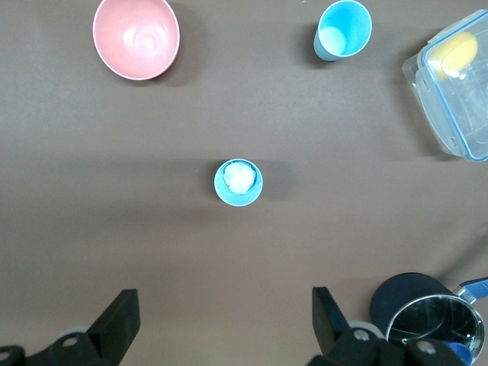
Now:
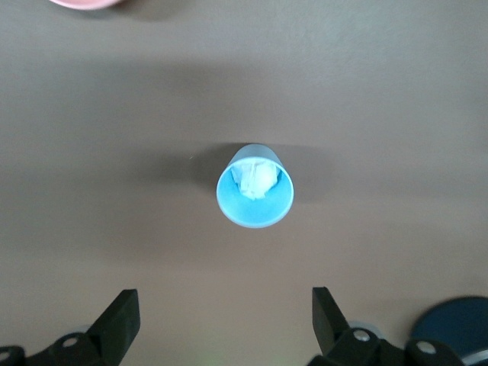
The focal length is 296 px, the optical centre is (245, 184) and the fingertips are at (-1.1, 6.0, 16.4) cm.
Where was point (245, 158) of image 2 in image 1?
[232, 163]
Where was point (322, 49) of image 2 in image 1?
[277, 100]
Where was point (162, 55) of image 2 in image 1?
[179, 106]
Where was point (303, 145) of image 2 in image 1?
[271, 159]
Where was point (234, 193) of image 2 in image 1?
[226, 190]
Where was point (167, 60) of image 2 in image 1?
[182, 109]
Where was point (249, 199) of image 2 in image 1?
[236, 194]
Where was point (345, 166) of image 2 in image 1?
[300, 172]
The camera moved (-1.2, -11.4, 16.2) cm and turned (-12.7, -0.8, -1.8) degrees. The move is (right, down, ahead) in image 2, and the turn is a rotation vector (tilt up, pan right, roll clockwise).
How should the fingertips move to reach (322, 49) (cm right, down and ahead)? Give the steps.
Same point in image 1: (277, 100)
Lens distortion: small
Without the rotation = (277, 100) rotated by (12.7, 0.8, 1.8) degrees = (288, 24)
Parallax in x = 288 − 322 = -34 px
Pixels from centre = 288 − 245 = 43 px
Depth = (focal length × move right − pixels from centre × move ahead) / parallax = (296 × (-1.2) − 43 × 16.2) / (-34) = (-355.2 − 696.6) / (-34) = -1051.8 / (-34) = 30.9 cm
Right of the camera = (x − centre x) × depth / focal length = (322 − 245) × 30.9 / 296 = 8.0 cm
Down from the camera = (y − centre y) × depth / focal length = (49 − 184) × 30.9 / 296 = -14.1 cm
Offset = (right, down, depth) − fingertips = (8.0, -14.1, 30.9) − (-1.1, 6.0, 16.4) = (9.1, -20.1, 14.5) cm
Is that point where the fingertips would close? no
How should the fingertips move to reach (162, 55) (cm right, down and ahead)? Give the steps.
Same point in image 1: (179, 106)
Lens distortion: small, but there's too little parallax to triangulate reliably
Estimated depth ≈ 32.3 cm
Right of the camera ≈ -9.2 cm
Down from the camera ≈ -14.2 cm
Offset = (right, down, depth) − fingertips = (-9.2, -14.2, 32.3) − (-1.1, 6.0, 16.4) = (-8.1, -20.2, 15.9) cm
Is that point where the fingertips would close? no
